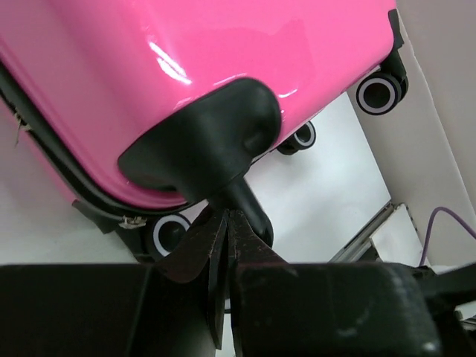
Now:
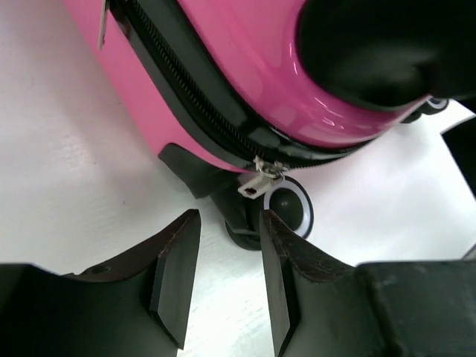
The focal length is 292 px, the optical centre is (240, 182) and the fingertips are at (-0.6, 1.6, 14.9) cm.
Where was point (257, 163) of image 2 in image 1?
[125, 219]
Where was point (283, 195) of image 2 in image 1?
[173, 225]
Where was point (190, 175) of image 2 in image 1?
[95, 219]
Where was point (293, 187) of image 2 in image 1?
[180, 219]
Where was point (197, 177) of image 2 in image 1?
[102, 221]
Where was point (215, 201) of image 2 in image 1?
[119, 235]
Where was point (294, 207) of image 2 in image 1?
[182, 231]
